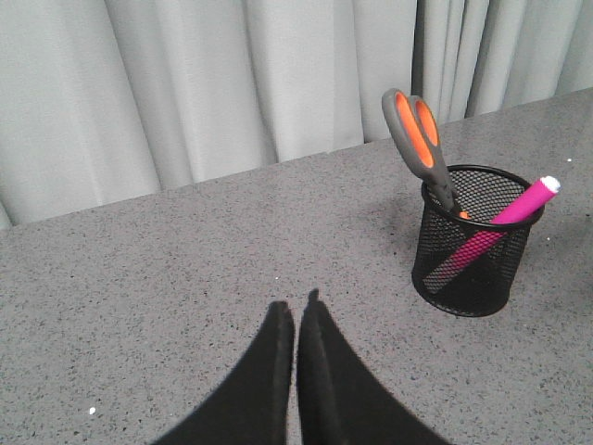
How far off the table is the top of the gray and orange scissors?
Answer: 16.2 cm.
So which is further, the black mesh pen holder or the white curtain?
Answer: The white curtain.
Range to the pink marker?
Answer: 32.1 cm.
